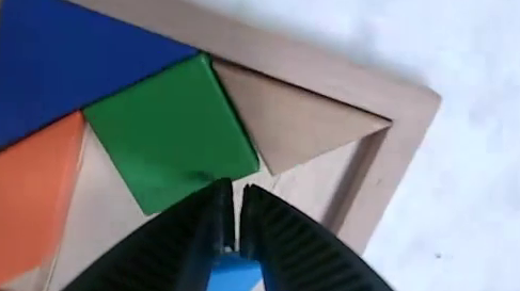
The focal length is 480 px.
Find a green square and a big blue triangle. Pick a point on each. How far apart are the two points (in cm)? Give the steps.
Green square: at (172, 134), depth ≈ 12.6 cm
Big blue triangle: at (54, 66), depth ≈ 12.2 cm
Difference across the image ≈ 3.3 cm
Depth difference = 12.6 - 12.2 = 0.4 cm
Straight-line distance = sqrt(difference across the image^2 + depth difference^2) = sqrt(3.3^2 + 0.4^2) = 3.3 cm
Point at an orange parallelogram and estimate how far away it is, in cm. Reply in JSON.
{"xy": [16, 206], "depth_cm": 13.5}
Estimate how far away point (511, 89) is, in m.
0.131
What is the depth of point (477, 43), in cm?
12.6
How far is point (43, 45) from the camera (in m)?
0.120
